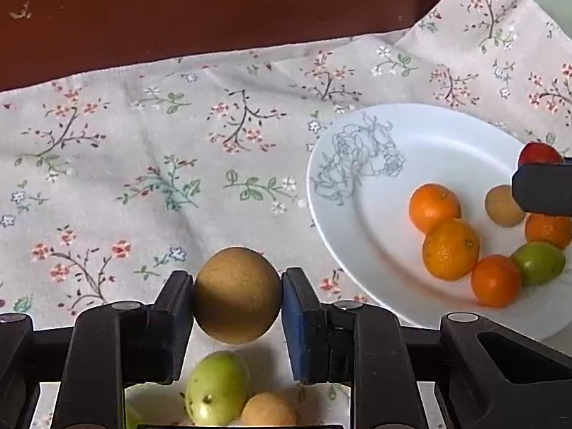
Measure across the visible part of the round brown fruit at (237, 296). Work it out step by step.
True size ≈ 2.7 cm
Edges: (237, 247), (237, 344)
Apparent size = 344 - 247 = 97 px
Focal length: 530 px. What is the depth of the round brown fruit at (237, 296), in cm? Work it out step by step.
Depth = focal length * true size / apparent size = 530 * 2.7 / 97 = 14.8 cm
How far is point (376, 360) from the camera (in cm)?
8.3
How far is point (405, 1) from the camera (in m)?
0.445
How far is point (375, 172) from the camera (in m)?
0.347
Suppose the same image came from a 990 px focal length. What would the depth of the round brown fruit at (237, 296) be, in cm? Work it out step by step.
Depth = focal length * true size / apparent size = 990 * 2.7 / 97 = 27.6 cm
